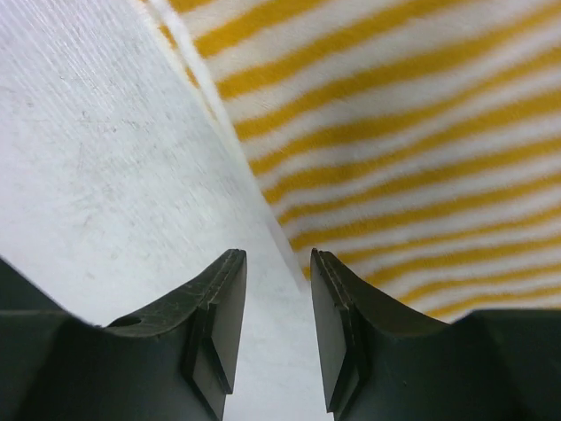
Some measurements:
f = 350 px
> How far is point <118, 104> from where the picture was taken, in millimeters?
Close to 148 mm.
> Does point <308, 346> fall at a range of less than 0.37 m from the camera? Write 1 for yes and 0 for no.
1
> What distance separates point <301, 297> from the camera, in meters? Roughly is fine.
Maybe 0.21 m.
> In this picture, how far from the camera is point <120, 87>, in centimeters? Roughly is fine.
Roughly 14 cm from the viewpoint.
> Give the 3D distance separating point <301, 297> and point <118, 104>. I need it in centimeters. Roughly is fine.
That's roughly 14 cm.
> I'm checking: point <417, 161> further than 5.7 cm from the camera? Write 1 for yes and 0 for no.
1
